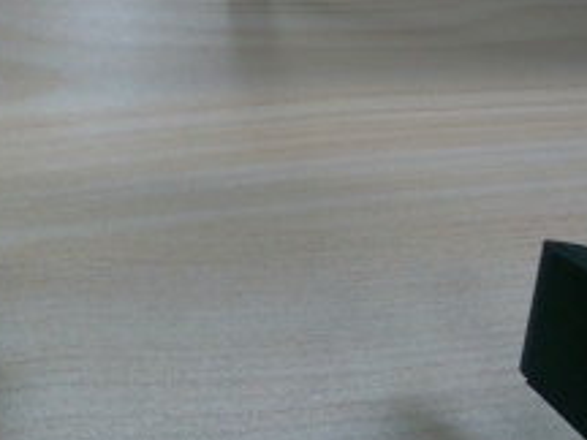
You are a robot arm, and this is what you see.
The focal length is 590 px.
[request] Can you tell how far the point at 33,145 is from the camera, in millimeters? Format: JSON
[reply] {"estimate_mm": 173}
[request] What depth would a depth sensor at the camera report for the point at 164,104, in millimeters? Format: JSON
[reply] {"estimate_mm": 195}
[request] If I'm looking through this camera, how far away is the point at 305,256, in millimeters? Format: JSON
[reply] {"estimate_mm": 169}
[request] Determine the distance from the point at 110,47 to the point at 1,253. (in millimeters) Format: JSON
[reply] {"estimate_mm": 96}
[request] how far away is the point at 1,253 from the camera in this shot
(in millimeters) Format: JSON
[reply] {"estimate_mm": 147}
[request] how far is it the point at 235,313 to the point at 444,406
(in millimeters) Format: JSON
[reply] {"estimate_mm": 54}
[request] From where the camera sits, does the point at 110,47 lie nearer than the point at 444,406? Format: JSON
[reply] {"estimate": false}
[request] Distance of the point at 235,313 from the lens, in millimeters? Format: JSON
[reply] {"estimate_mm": 152}
